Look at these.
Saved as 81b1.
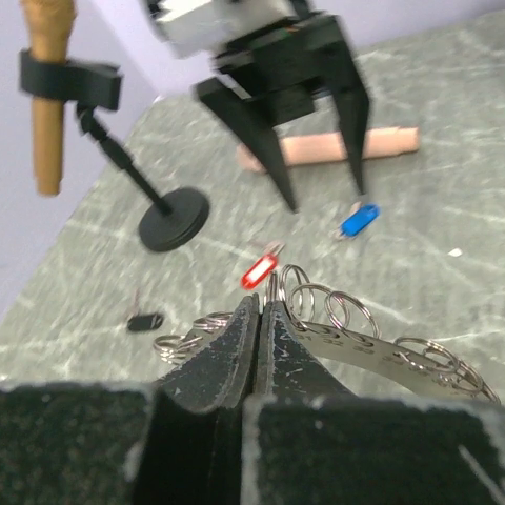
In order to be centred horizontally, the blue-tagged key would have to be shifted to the left.
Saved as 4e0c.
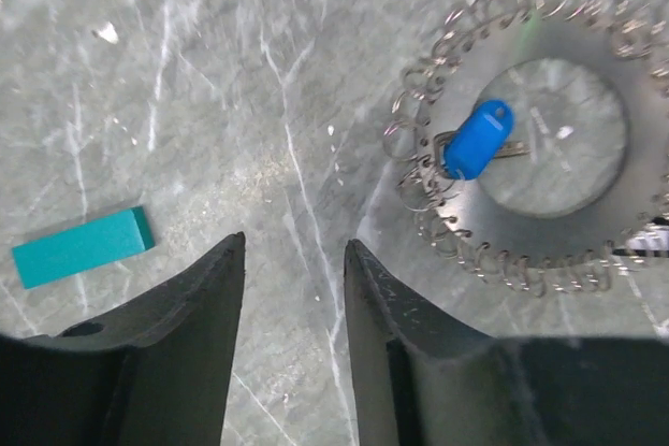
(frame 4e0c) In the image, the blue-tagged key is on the right.
